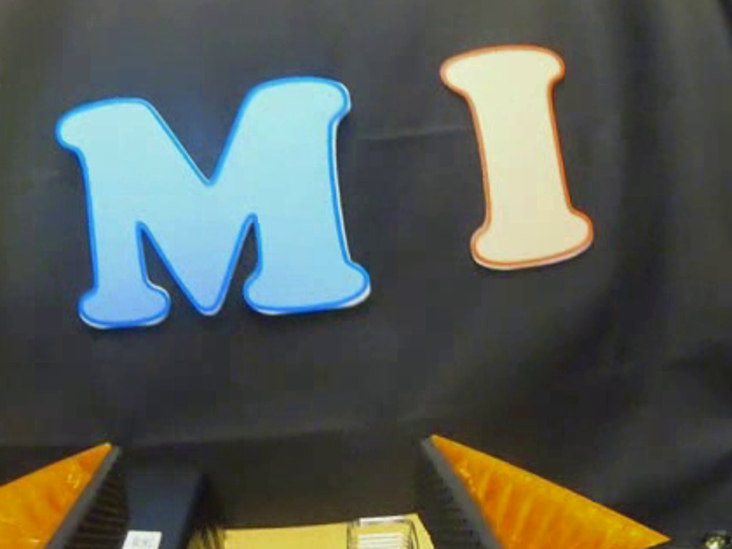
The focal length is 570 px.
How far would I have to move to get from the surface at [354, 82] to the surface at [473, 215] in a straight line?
around 22.2 cm
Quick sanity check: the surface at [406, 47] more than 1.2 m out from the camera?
nope
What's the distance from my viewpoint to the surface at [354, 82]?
around 60.8 cm
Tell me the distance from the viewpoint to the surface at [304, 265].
around 62.1 cm
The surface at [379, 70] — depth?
around 61.1 cm
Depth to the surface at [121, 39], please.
around 55.3 cm
